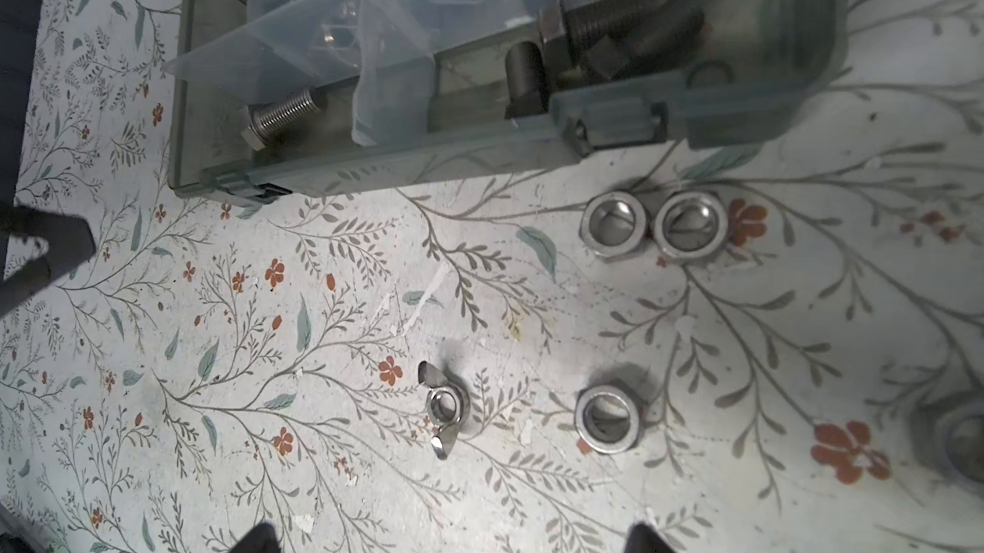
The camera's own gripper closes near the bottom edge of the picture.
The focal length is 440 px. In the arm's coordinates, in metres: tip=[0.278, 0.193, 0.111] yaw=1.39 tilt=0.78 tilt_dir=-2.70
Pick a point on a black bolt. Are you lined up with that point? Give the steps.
Black bolt: at (524, 65)
Where the gripper would land if it went straight down: (568, 459)
Offset right in the image ≈ -0.005 m
Offset up in the image ≈ 0.151 m
Image right, in the arm's axes = (cos(yaw), sin(yaw)) = (cos(1.39), sin(1.39)) = (0.180, 0.984)
Image up, in the arm's axes = (-sin(yaw), cos(yaw)) = (-0.984, 0.180)
Move = offset right × image right + offset up × image up = -0.005 × (0.180, 0.984) + 0.151 × (-0.984, 0.180) = (-0.149, 0.022) m
New position = tip + move = (0.278, 0.193) + (-0.149, 0.022) = (0.129, 0.215) m
Distance to move = √((-0.149)² + 0.022²) = 0.151 m
Lined up (within 0.02 m)? 0.151 ≥ 0.02, so no
